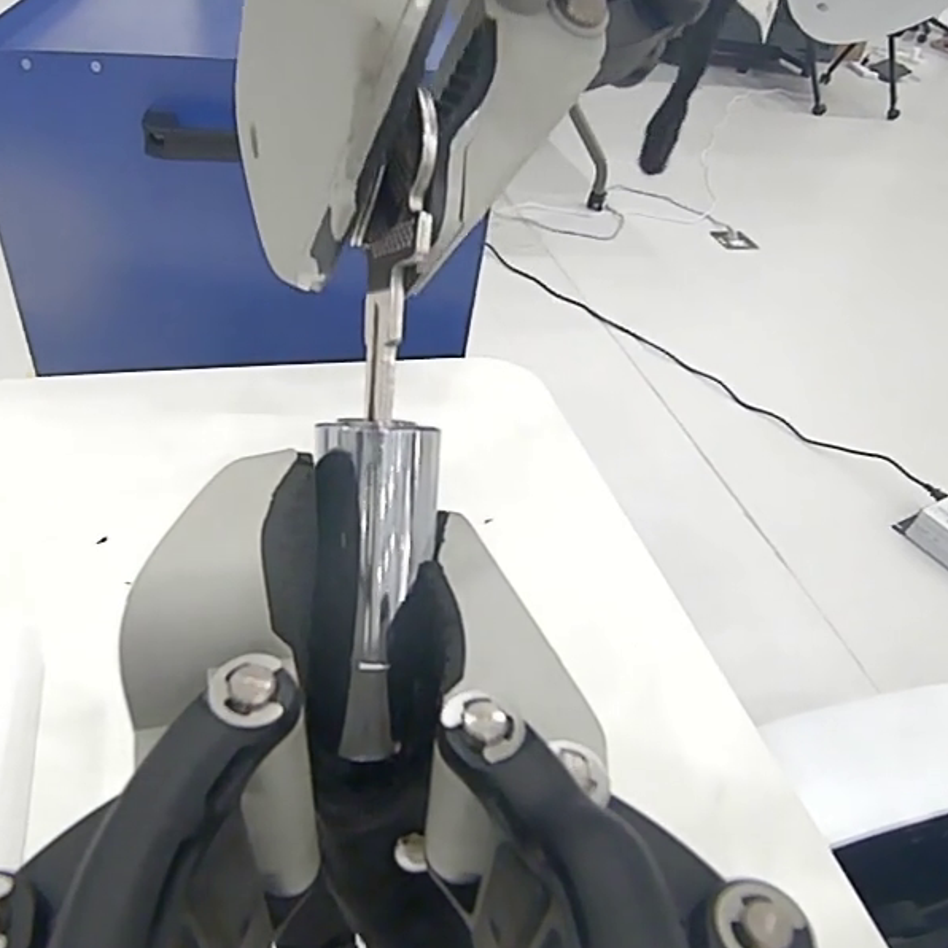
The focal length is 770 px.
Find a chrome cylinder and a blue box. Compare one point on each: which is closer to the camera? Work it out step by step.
Chrome cylinder: at (392, 454), depth ≈ 11.6 cm
Blue box: at (102, 86), depth ≈ 54.0 cm
Compare the depths: 11.6 < 54.0
Answer: chrome cylinder
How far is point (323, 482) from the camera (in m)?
0.117
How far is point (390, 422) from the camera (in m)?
0.119
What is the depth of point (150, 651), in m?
0.094
